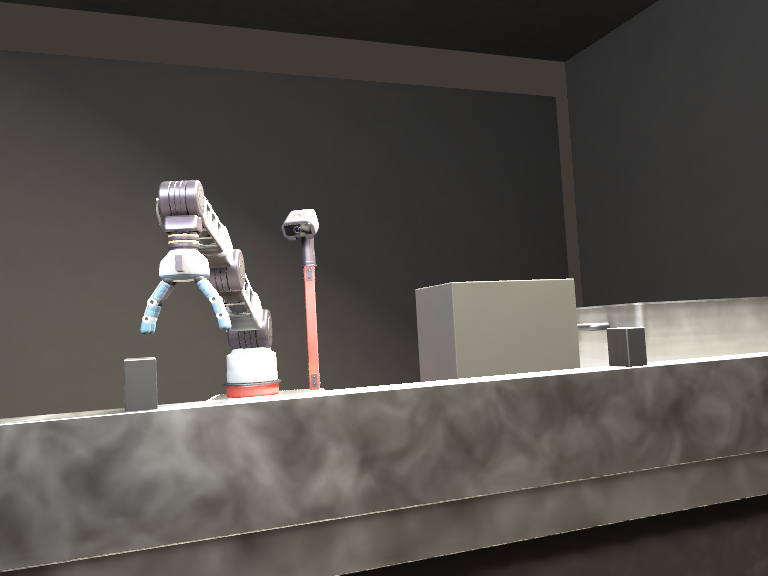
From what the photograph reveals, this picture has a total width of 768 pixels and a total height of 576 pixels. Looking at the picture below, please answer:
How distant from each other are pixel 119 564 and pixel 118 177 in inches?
185.99

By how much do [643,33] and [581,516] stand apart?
4429 millimetres

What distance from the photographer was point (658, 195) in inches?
172.30

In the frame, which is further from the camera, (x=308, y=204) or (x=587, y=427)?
(x=308, y=204)

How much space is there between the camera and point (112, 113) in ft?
16.11

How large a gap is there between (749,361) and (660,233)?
373.3cm

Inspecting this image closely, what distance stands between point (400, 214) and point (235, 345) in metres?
3.77

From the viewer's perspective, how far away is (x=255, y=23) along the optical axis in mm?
4334

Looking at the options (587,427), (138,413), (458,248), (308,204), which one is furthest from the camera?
(458,248)

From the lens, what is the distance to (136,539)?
24.59 inches

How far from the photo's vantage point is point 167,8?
4.08 m

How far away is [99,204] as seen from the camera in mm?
4831

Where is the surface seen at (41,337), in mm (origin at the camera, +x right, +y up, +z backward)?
(-2397, -346, -4632)

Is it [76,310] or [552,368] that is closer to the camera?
[552,368]

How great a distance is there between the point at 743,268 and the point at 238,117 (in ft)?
12.24

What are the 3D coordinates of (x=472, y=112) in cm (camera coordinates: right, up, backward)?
(80.0, 158.6, -598.3)

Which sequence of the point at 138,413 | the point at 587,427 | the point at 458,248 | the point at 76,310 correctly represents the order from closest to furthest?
the point at 138,413 < the point at 587,427 < the point at 76,310 < the point at 458,248

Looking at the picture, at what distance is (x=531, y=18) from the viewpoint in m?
4.48

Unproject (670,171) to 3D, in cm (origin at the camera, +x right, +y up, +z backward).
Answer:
(184.9, 75.2, -427.2)

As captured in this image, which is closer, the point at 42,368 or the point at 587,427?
the point at 587,427

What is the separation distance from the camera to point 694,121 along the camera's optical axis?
13.381 ft

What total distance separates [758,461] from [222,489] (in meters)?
0.72

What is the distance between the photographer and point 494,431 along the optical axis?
0.77 meters
